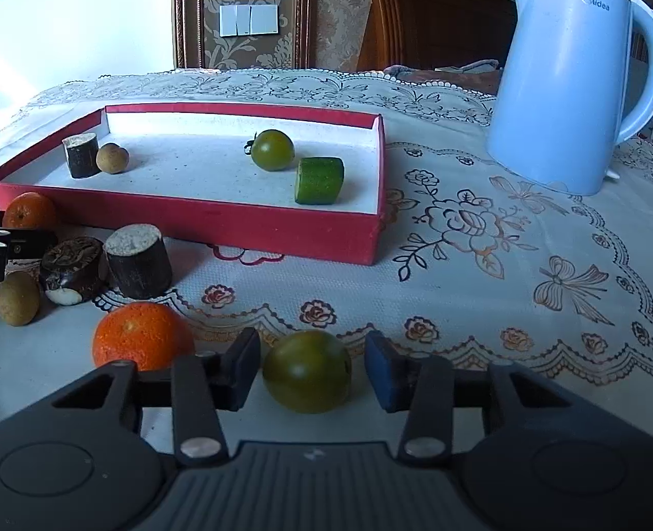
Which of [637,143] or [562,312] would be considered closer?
[562,312]

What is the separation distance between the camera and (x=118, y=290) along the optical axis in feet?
0.619

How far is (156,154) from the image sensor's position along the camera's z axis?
1.067ft

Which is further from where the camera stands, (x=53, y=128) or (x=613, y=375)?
(x=53, y=128)

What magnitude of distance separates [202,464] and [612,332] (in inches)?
8.89

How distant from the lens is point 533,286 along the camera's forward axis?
211 mm

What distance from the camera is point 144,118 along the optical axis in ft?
1.187

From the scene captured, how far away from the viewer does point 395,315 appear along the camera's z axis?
191mm

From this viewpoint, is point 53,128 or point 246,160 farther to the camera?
point 53,128

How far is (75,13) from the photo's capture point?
0.638 meters

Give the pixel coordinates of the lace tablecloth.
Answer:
(478, 279)

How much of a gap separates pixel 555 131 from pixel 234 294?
32.7cm

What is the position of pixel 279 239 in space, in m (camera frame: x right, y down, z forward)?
(-0.026, -0.015, 0.212)

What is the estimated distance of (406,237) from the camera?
0.243 m

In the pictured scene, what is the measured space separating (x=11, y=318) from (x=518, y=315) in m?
0.275

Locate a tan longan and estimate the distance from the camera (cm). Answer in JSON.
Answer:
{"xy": [17, 299], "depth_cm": 15.0}

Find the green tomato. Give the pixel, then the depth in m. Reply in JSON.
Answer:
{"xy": [307, 372], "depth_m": 0.130}

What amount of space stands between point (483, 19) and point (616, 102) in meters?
1.444

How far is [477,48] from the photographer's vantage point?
4.428 ft

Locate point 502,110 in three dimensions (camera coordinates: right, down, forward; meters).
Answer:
(0.190, -0.162, 0.354)
